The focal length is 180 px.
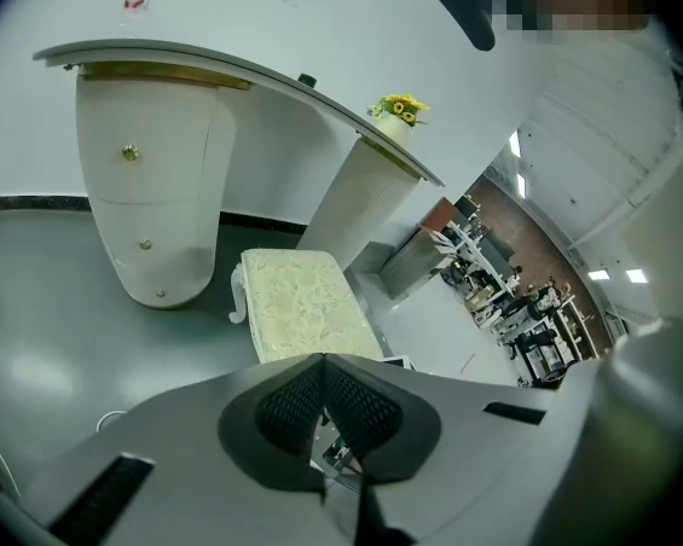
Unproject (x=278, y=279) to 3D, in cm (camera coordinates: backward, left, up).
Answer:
(-36.5, 13.0, -1.5)

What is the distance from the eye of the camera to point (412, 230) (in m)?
1.708

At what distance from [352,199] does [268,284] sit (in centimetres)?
43.9

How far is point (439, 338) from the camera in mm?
1973

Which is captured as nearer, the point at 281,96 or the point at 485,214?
the point at 281,96

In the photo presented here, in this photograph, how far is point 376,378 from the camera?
74 mm

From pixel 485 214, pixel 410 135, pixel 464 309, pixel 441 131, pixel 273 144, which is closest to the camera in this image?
pixel 410 135

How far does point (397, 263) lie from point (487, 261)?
7.559 ft

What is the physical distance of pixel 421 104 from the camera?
0.402m

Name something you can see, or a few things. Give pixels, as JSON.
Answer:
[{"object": "dressing table", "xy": [149, 184]}]

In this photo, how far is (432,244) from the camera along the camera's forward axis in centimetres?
134.9

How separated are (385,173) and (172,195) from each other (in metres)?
0.578

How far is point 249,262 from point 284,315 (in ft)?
0.468

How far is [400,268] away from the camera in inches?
70.24

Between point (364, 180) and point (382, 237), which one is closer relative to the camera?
point (364, 180)

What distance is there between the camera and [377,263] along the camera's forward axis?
189.7 centimetres

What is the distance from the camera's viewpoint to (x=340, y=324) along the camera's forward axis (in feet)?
1.246

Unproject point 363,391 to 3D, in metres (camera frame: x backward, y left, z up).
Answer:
(-0.073, -0.010, -0.052)
